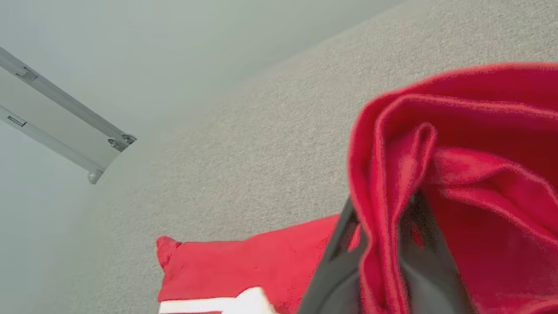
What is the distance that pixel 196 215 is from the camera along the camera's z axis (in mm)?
407

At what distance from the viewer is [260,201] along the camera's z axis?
0.351 meters

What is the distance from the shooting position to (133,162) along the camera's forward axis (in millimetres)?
618

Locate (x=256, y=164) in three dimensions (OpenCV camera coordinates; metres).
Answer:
(-0.019, 0.007, 0.388)

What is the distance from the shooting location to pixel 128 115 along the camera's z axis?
1.110m

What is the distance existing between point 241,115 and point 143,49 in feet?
1.684

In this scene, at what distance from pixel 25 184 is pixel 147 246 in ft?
2.407

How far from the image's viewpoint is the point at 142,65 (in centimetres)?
94.3

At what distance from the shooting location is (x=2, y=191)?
1.015m

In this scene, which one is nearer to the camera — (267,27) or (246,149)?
(246,149)

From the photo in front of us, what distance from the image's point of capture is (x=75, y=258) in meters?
0.558

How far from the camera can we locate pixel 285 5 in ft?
2.373

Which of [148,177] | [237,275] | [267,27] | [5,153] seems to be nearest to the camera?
[237,275]

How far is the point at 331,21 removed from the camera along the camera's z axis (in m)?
0.723

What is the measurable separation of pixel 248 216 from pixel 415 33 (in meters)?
0.206

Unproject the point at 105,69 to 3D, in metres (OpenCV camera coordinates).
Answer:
(-0.360, -0.186, 0.985)

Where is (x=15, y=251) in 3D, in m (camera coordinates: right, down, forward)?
(-0.543, 0.199, 0.994)

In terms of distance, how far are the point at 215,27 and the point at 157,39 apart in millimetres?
131

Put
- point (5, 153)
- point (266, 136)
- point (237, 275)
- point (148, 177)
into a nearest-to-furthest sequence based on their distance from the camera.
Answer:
point (237, 275) → point (266, 136) → point (148, 177) → point (5, 153)

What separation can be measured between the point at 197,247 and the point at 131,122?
0.852 m

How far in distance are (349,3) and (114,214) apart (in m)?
0.463

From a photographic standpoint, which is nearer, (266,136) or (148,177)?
(266,136)

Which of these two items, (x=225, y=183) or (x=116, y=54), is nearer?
(x=225, y=183)
